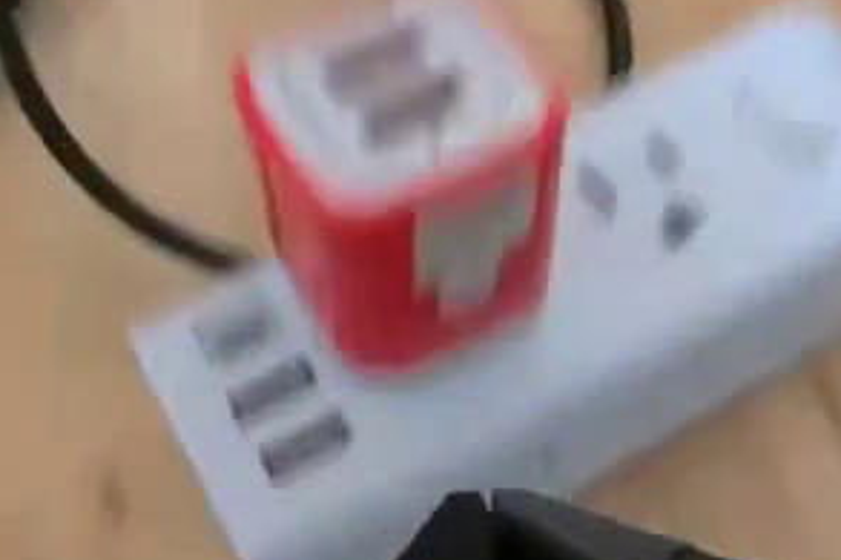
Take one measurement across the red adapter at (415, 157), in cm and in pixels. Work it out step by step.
Real size ≈ 4.5 cm
Edges: (368, 15), (476, 339)
Size in pixels = √((476 − 368)² + (339 − 15)²) = 342 px
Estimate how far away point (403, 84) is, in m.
0.113
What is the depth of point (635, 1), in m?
0.224
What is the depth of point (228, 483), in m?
0.124
